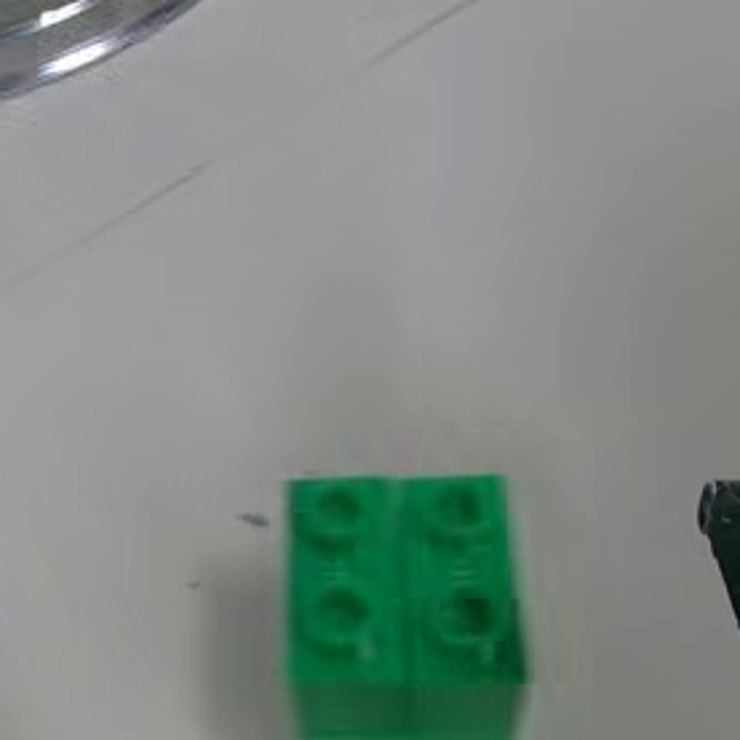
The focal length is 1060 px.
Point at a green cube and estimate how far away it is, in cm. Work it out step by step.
Pixel: (404, 618)
Opposite edges: (286, 626), (523, 622)
Span in pixels = √((523 − 286)² + (626 − 622)²) = 237 px
Physical span ≈ 3.1 cm
Depth = focal length × physical span ÷ span in pixels = 1060 × 3.1 ÷ 237 = 13.9 cm
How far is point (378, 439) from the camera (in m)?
0.209
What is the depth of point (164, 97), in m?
0.285
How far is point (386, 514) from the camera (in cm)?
14.6
